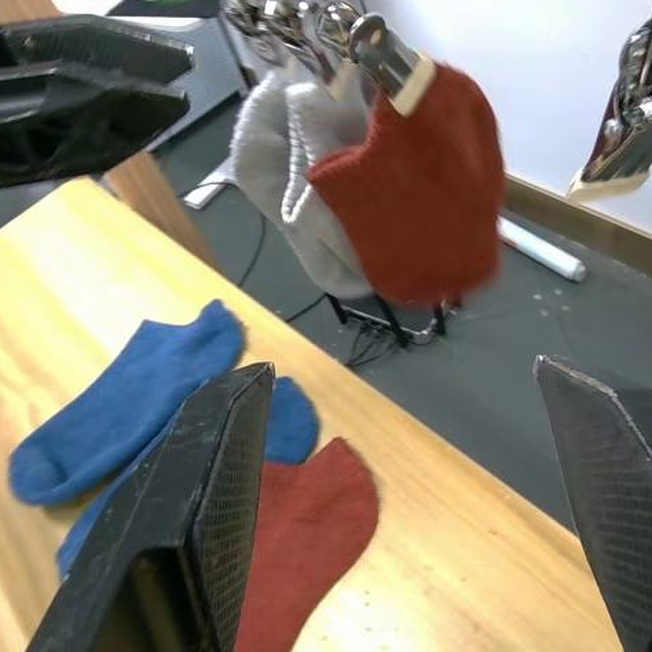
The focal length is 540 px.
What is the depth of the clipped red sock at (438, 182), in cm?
25.0
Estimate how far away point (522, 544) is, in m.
0.268
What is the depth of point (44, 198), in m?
0.578
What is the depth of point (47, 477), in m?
0.339
